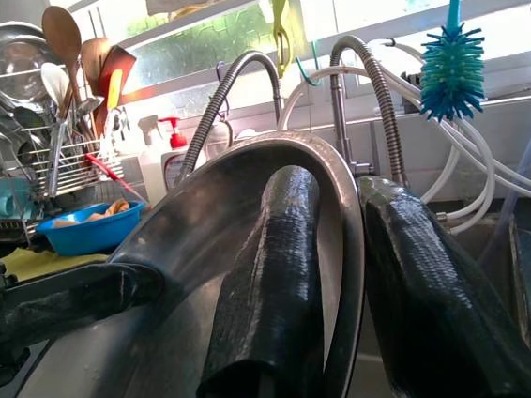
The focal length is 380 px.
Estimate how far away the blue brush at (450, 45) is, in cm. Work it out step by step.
Actual size: about 4.9 cm
Edge pixels: (423, 45), (479, 45)
Size in the image = 479 - 423 = 56 px
Distance from the camera = focal length * actual size / size in the image = 380 * 4.9 / 56 = 33.3 cm
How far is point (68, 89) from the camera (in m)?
0.694
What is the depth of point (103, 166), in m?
0.732
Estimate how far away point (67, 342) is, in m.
0.198
